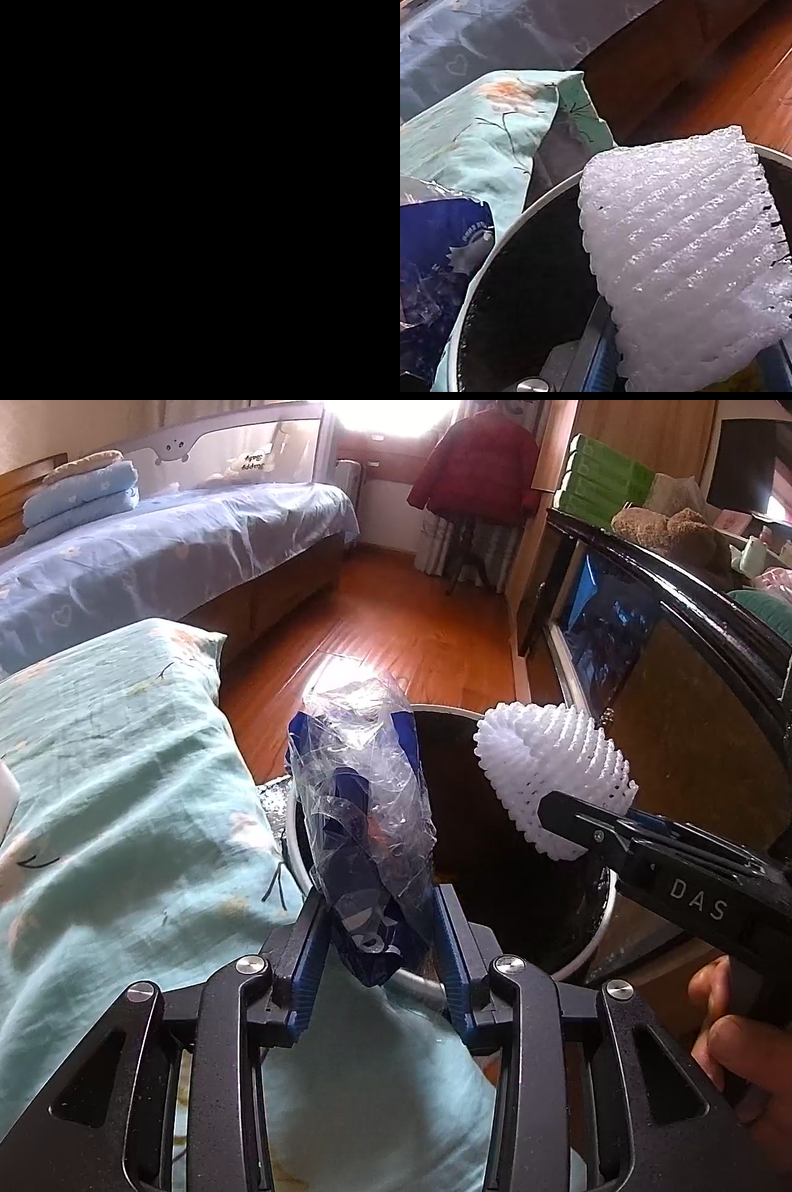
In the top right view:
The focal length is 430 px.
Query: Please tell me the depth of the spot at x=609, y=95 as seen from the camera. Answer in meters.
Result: Roughly 0.910 m
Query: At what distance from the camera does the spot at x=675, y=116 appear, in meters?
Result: Roughly 1.070 m
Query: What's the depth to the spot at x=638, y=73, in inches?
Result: Roughly 37.4 in
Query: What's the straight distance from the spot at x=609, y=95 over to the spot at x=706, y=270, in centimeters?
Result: Roughly 84.8 cm
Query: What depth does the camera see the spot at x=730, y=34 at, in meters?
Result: Roughly 1.145 m
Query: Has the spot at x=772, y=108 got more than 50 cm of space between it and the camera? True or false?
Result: True
